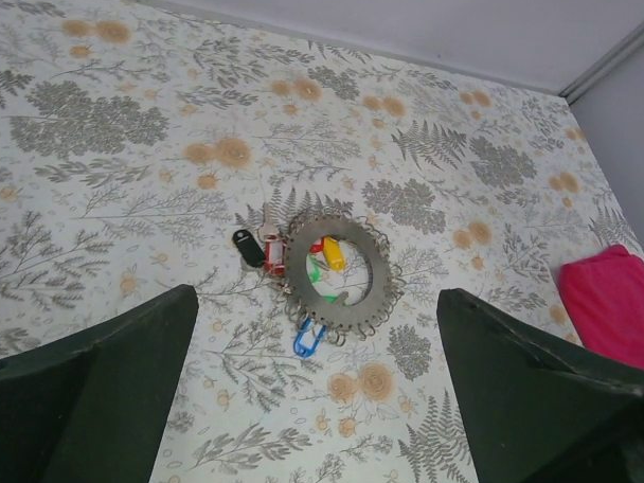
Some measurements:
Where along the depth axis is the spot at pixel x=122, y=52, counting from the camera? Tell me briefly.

Close to 20.1 in.

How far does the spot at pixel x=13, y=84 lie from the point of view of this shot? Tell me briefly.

About 17.3 in from the camera.

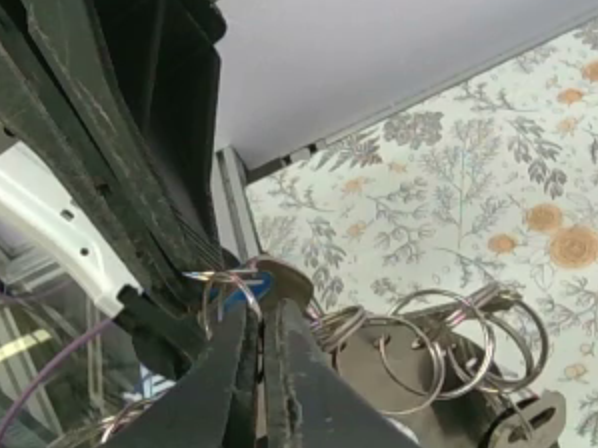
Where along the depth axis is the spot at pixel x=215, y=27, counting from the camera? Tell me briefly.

Close to 8.3 in.

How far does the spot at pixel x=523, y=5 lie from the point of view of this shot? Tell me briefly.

About 32.1 in from the camera.

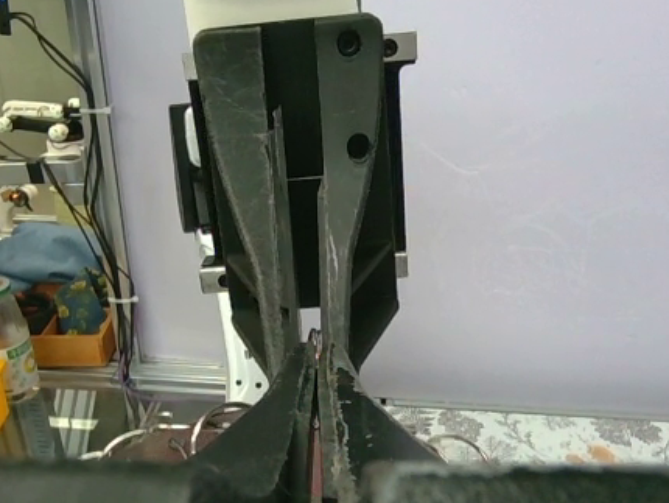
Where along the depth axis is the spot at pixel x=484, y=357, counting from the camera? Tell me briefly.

Close to 34.3 in.

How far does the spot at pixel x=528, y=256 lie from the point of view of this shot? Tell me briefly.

About 31.8 in from the camera.

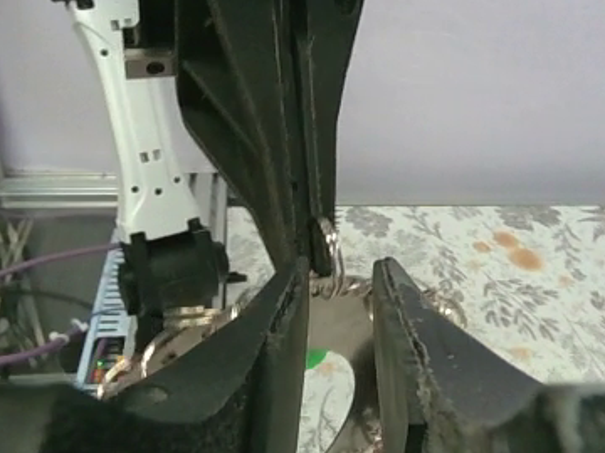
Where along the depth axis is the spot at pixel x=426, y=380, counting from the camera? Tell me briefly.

Close to 3.2 in.

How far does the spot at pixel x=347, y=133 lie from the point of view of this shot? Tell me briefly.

About 34.3 in from the camera.

